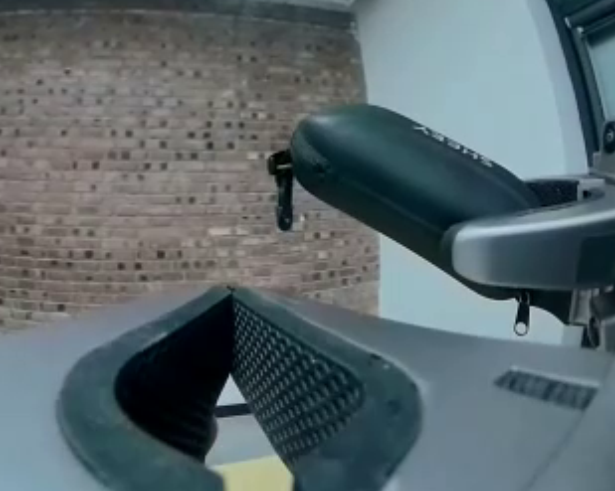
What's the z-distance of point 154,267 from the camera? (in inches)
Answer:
56.1 inches
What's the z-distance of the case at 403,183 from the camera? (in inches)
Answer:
5.9 inches
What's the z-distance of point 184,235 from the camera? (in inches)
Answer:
57.5 inches
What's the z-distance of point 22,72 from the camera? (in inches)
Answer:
36.3 inches
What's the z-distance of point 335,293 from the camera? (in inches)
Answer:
74.1 inches
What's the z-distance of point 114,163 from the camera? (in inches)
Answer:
49.1 inches
